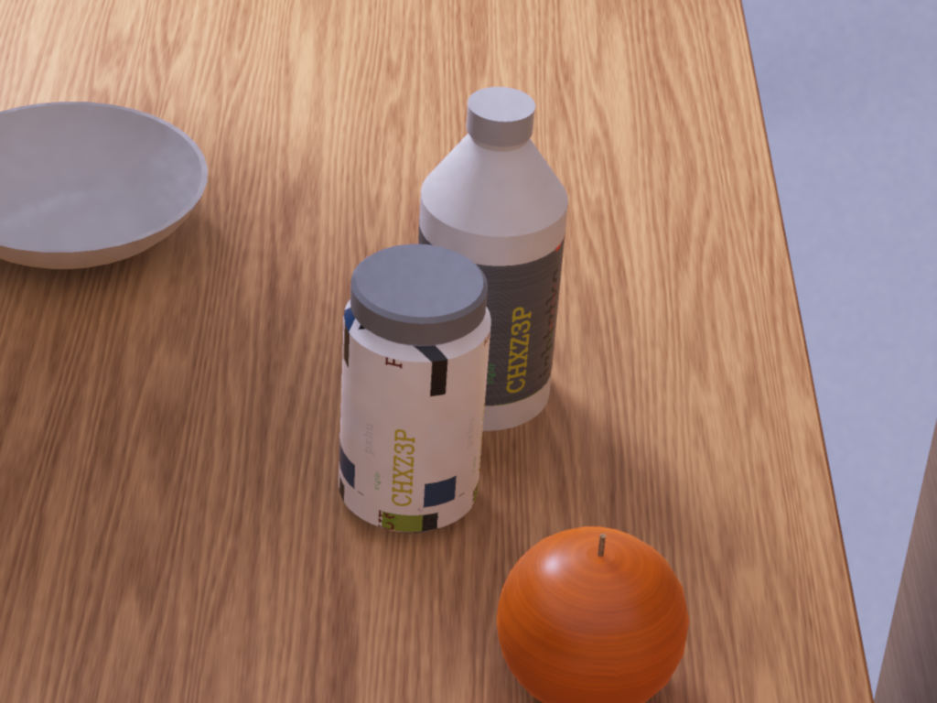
Of the bottle located at (508, 242) and the bowl located at (91, 183), which has the smaller depth? the bottle
Range to the jar located at (414, 387) in centimetres? about 99 cm
I wonder if the spot at pixel (570, 227) is further away from the camera than the spot at pixel (514, 115). Reply YES or NO. YES
Is the spot at pixel (586, 698) more in the foreground than the spot at pixel (107, 184)? Reply YES or NO. YES
In this picture, how far from the camera is the spot at pixel (533, 371) in centimetres? about 110 cm
